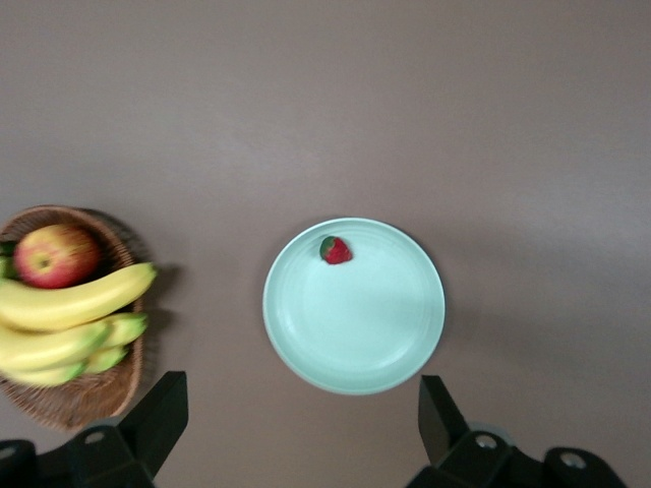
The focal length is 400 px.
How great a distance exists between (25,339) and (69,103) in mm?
274

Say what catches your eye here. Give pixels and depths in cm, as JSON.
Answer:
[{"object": "apple", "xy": [53, 255], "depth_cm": 41.5}]

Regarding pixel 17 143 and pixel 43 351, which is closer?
pixel 43 351

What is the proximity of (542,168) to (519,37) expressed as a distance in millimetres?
136

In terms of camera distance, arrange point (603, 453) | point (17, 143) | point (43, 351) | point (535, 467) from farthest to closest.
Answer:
point (17, 143)
point (603, 453)
point (43, 351)
point (535, 467)

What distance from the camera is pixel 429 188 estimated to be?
1.405 ft

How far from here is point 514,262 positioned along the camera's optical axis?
1.402 feet

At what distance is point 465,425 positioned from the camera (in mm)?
116

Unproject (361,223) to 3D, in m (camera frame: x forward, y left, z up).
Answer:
(0.421, -0.035, 0.027)

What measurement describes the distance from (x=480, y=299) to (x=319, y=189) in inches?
8.53

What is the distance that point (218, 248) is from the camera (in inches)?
18.35

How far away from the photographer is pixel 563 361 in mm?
434

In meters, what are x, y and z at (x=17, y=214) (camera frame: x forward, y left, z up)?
(0.453, 0.360, 0.040)

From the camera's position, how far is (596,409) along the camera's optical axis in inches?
17.16

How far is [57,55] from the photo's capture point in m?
0.460

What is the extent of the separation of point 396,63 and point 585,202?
9.74 inches

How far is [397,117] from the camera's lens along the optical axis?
423mm

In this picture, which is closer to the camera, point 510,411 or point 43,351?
point 43,351
